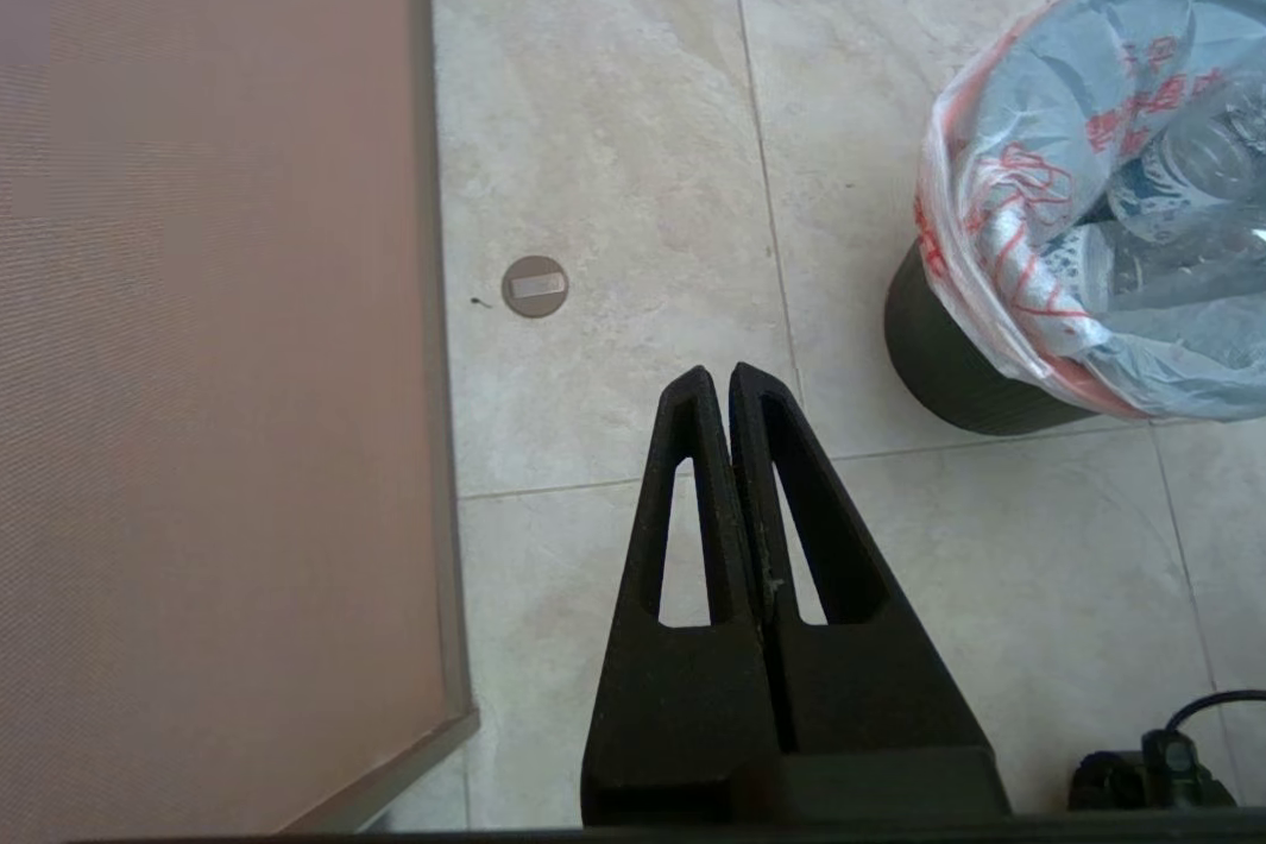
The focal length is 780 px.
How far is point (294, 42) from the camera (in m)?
0.47
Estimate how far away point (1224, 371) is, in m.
0.38
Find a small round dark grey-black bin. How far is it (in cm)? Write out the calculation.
Position in the image: (977, 400)
Opposite edges: (888, 294), (1032, 431)
Size in the image = sqrt((1032 - 888)^2 + (431 - 294)^2) = 199 px
True size: about 16.0 cm
Depth = focal length * true size / size in the image = 780 * 16.0 / 199 = 62.7 cm
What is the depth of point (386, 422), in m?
0.53
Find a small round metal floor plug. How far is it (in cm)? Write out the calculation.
Position in the image: (534, 287)
Opposite edges: (507, 272), (564, 301)
Size in the image = sqrt((564 - 507)^2 + (301 - 272)^2) = 64 px
True size: about 5.9 cm
Depth = focal length * true size / size in the image = 780 * 5.9 / 64 = 71.9 cm
